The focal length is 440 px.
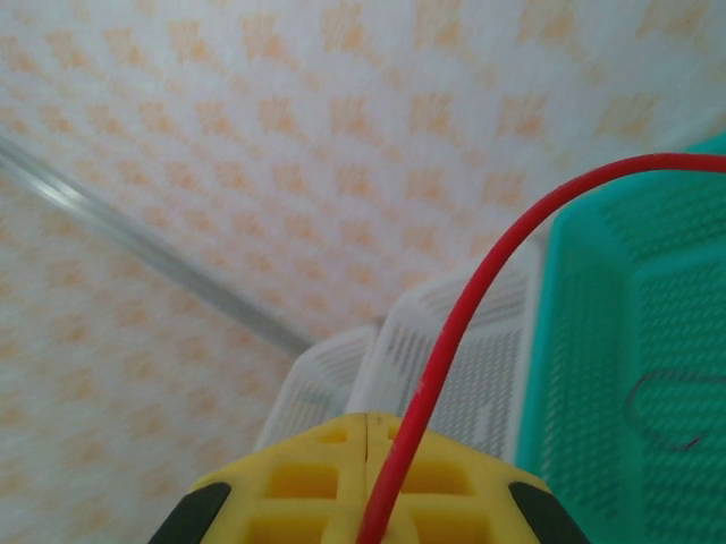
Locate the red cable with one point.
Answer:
(454, 329)

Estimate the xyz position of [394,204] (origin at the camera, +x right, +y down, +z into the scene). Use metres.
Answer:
(0.035, -0.084, 0.585)

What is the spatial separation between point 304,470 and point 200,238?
764 millimetres

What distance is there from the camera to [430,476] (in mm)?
71

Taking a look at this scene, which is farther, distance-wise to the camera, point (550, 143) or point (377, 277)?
point (377, 277)

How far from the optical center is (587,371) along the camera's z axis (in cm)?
40.7

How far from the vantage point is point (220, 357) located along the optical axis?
0.842 meters

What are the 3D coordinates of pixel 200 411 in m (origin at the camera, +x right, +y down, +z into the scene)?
(-0.297, 0.255, 0.783)

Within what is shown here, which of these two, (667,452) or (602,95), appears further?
(602,95)

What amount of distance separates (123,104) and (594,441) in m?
0.679

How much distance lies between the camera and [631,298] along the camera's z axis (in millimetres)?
471

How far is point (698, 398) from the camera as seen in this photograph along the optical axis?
14.52 inches

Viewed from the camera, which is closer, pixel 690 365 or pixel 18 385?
pixel 690 365

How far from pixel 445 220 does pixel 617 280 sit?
0.212 metres

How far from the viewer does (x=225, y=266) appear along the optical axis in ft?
2.688

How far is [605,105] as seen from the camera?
416mm

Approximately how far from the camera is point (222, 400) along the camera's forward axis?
816 millimetres

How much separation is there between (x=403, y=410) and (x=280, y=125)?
1.332ft
